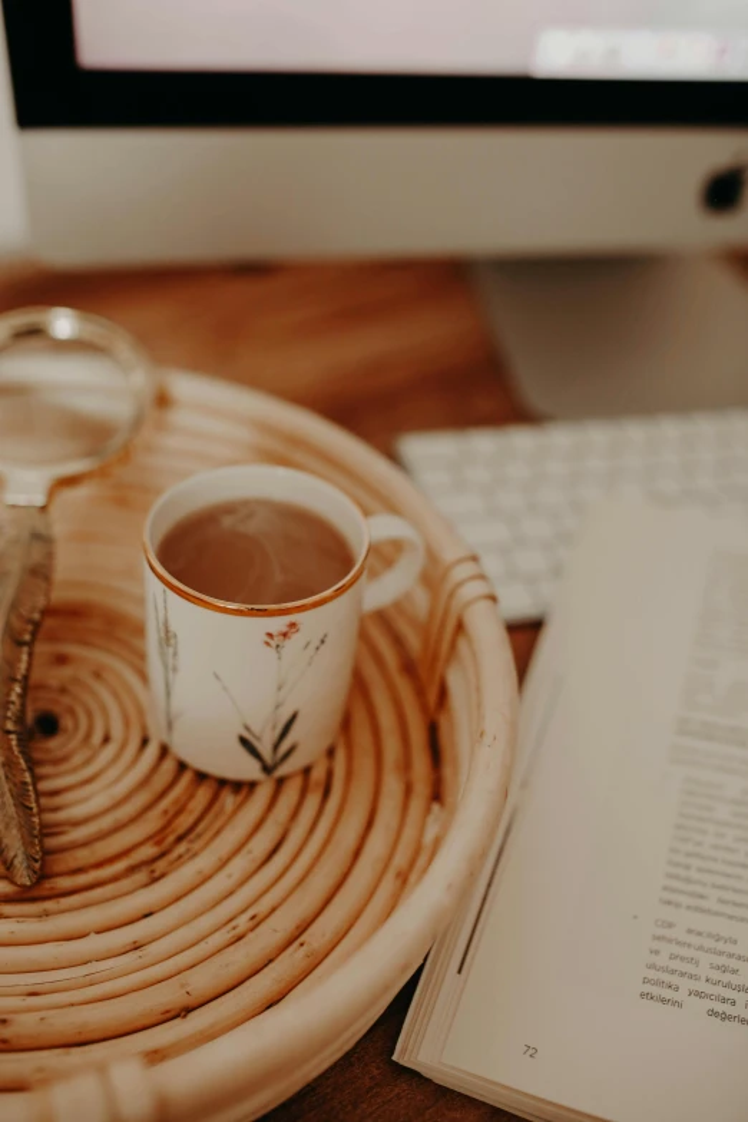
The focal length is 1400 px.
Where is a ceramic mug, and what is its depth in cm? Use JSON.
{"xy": [261, 648], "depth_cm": 49.6}
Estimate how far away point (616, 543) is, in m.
0.695
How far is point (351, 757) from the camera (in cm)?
56.6
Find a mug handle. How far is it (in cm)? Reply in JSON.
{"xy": [401, 565], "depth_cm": 55.2}
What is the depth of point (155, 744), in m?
0.561
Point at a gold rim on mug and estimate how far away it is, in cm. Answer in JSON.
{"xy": [258, 608], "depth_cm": 48.4}
